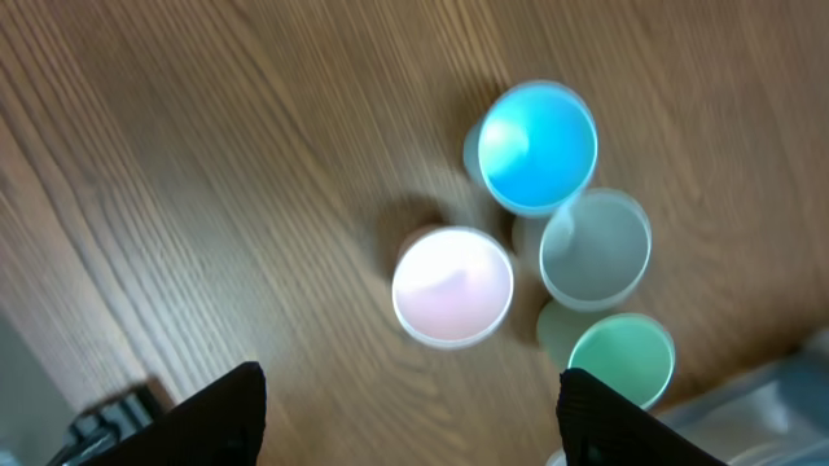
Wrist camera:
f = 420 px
Euclidean distance to the pale blue cup @ (x=531, y=144) from fingertips: 262 mm.
approach-axis distance from the fingertips to the green cup @ (x=617, y=344): 196 mm.
the green cup @ (x=617, y=344) offset from gripper (L/R): Right: 164 mm.
